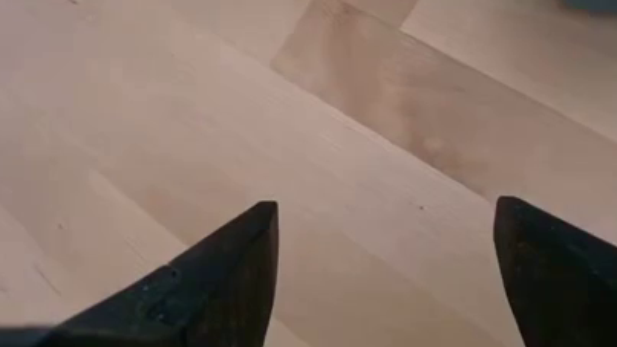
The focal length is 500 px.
What's the depth to the point at column 68, row 193, in millimetres? Roughly is fine.

Its depth is about 274 mm.

Is it more than 400 mm from the camera to the point at column 293, row 89? (Y/N)

N

Say the depth of the point at column 212, row 210. [millimetres] Roughly is fine.

That's 247 mm.

